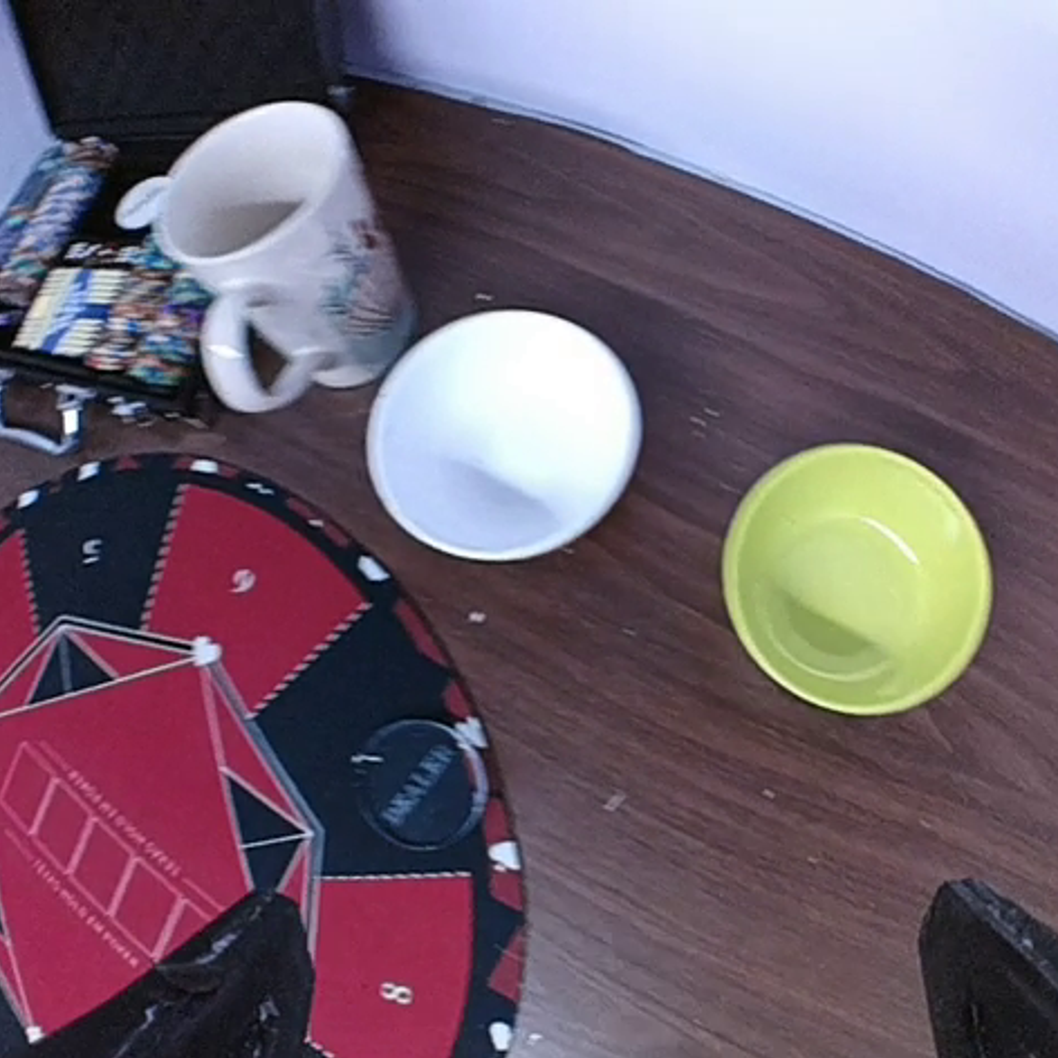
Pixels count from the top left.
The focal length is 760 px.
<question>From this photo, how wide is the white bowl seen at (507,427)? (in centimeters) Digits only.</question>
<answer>12.0</answer>
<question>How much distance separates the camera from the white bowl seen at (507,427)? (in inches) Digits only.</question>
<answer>14.5</answer>
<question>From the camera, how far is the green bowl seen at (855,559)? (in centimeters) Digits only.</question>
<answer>34.0</answer>
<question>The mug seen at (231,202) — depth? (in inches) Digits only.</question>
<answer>12.4</answer>
